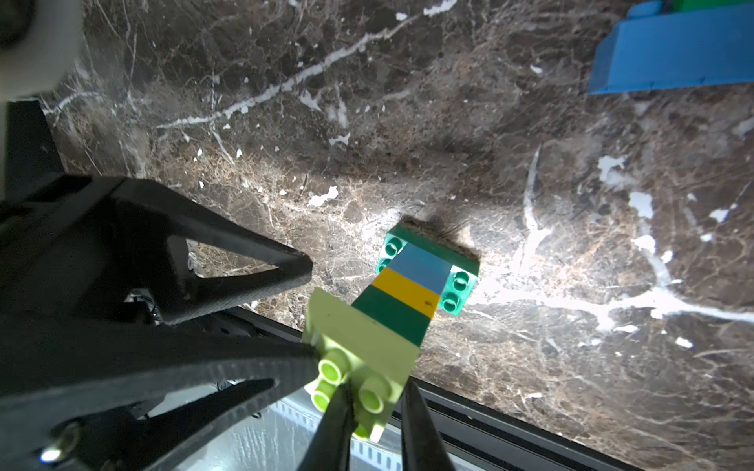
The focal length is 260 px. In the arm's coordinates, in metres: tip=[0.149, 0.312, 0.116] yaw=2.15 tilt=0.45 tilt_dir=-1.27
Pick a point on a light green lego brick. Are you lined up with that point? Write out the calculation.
Light green lego brick: pixel (381, 354)
Going straight down, the gripper lands at: (375, 392)
Offset right in the image ≈ 0.001 m
Offset up in the image ≈ 0.014 m
Image right, in the arm's axes = (cos(yaw), sin(yaw)) = (cos(2.15), sin(2.15)) = (-0.547, 0.837)
Image up, in the arm's axes = (-sin(yaw), cos(yaw)) = (-0.837, -0.547)
Move = offset right × image right + offset up × image up = 0.001 × (-0.547, 0.837) + 0.014 × (-0.837, -0.547) = (-0.012, -0.007) m
Target = tip + move = (0.149, 0.312) + (-0.012, -0.007) = (0.137, 0.305) m
Length of the move = √((-0.012)² + (-0.007)²) = 0.014 m
Lined up (within 0.02 m)? 0.014 < 0.02, so yes
